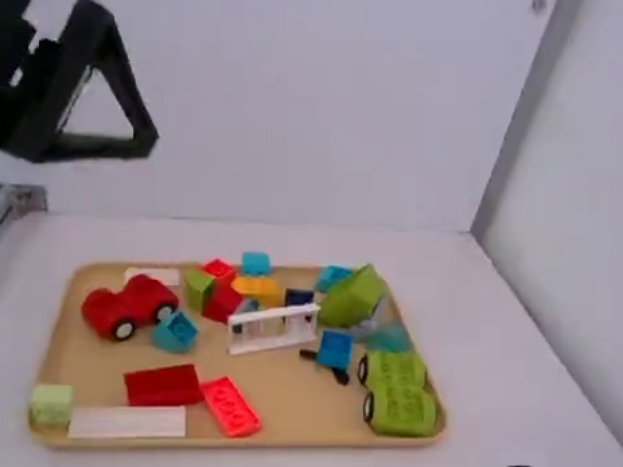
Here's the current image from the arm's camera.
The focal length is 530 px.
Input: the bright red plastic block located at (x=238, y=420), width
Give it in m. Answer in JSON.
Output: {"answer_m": 0.031}
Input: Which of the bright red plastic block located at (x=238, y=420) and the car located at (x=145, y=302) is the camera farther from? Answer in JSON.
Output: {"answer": "car"}
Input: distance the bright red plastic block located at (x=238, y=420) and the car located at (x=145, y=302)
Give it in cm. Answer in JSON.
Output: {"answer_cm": 17.1}
